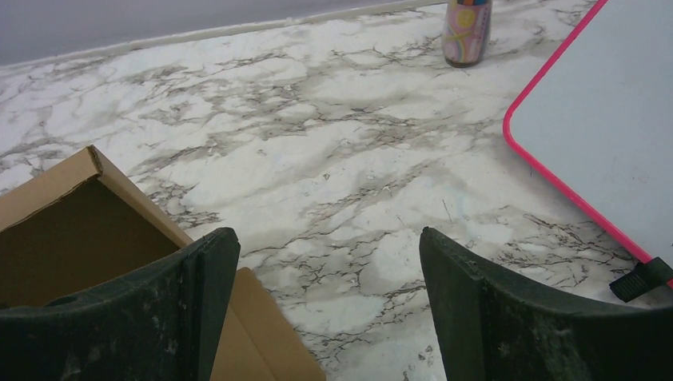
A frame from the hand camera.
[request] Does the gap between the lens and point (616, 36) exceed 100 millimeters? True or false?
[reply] true
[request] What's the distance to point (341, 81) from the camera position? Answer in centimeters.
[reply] approx. 40.5 centimeters
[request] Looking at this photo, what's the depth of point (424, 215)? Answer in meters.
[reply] approx. 0.282 meters
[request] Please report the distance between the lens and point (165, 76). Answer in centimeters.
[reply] approx. 47.9 centimeters
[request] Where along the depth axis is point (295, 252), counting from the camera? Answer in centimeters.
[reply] approx. 28.2 centimeters
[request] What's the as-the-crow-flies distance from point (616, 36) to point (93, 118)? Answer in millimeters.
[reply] approx. 548 millimeters
